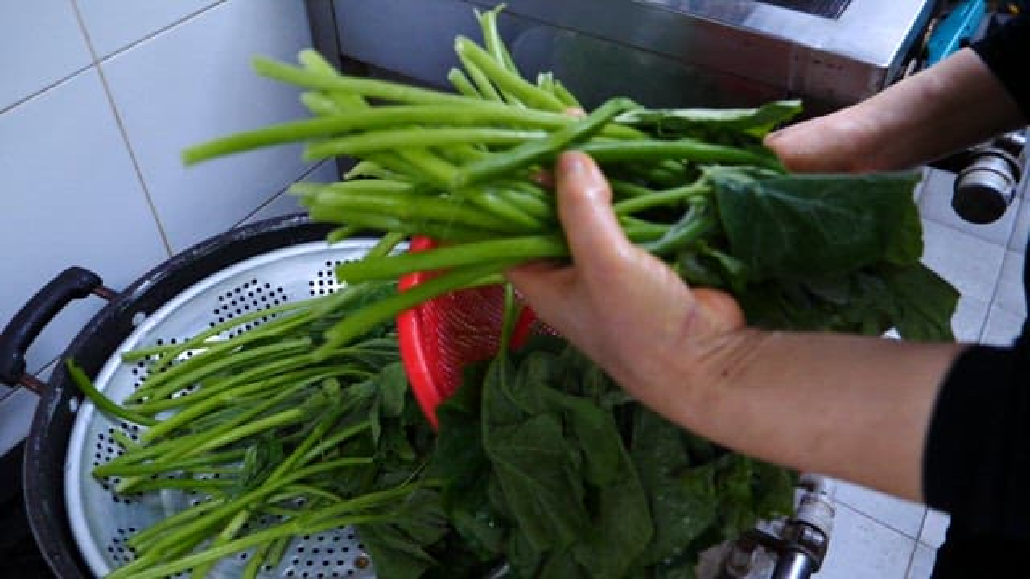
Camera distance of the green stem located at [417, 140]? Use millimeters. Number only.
726
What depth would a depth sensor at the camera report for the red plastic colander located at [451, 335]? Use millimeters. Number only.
963
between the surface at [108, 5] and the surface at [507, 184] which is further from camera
surface at [108, 5]
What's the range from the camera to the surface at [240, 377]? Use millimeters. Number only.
1039
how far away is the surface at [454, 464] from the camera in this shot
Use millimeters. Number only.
858
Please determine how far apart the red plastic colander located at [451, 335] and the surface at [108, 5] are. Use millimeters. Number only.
429
